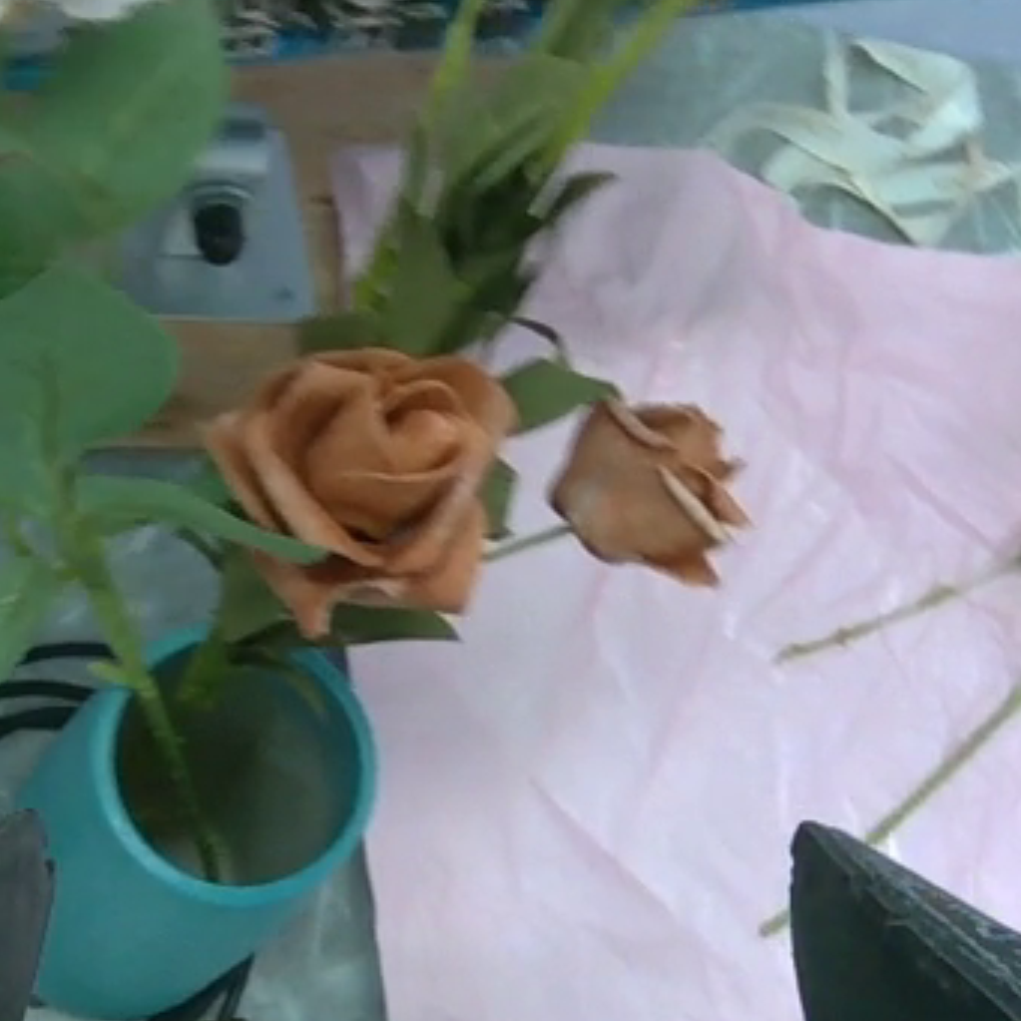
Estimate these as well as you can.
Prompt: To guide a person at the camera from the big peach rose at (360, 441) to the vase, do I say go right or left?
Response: left

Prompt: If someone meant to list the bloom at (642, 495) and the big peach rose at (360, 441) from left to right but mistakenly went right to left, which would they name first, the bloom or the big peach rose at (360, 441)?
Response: the bloom

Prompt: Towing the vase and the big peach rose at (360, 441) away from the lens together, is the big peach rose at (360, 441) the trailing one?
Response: yes

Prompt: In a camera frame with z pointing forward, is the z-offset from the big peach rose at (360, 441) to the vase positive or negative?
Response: positive

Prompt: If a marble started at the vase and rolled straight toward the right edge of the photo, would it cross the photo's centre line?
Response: yes

